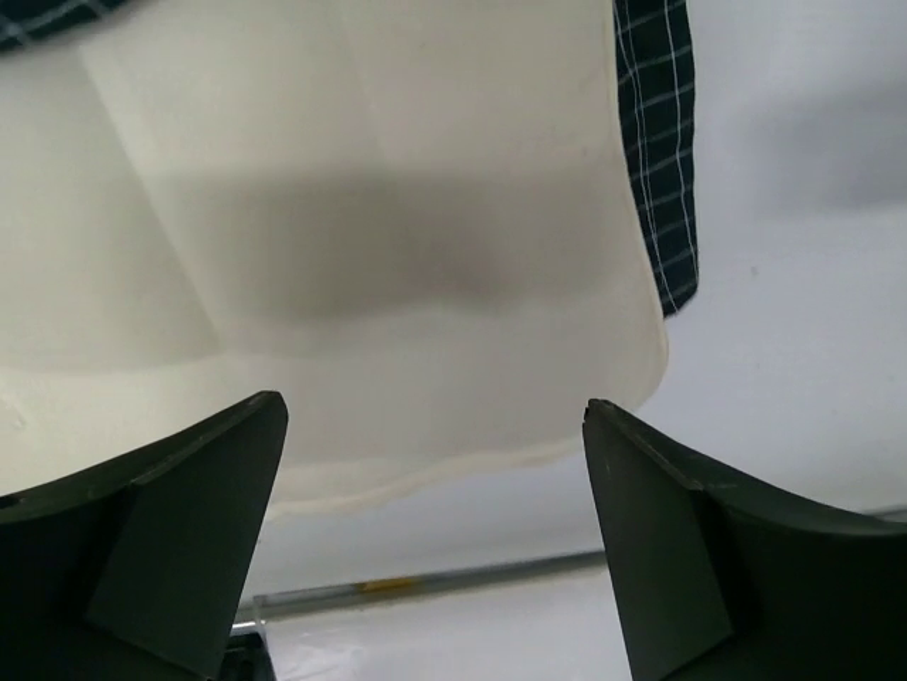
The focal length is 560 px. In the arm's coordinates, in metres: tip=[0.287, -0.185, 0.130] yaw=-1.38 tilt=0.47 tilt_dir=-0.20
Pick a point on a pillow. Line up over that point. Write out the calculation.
Pillow: at (397, 213)
Spot straight below the gripper: (393, 271)
Offset right in the image ≈ 0.003 m
Offset up in the image ≈ 0.027 m
Image right, in the arm's axes = (cos(yaw), sin(yaw)) = (cos(-1.38), sin(-1.38)) = (0.190, -0.982)
Image up, in the arm's axes = (-sin(yaw), cos(yaw)) = (0.982, 0.190)
Move = offset right × image right + offset up × image up = 0.003 × (0.190, -0.982) + 0.027 × (0.982, 0.190) = (0.027, 0.002) m
New position = tip + move = (0.287, -0.185) + (0.027, 0.002) = (0.314, -0.183) m
Distance to move = √(0.027² + 0.002²) = 0.027 m
Lined up to begin with (within 0.02 m)? 0.027 ≥ 0.02, so no
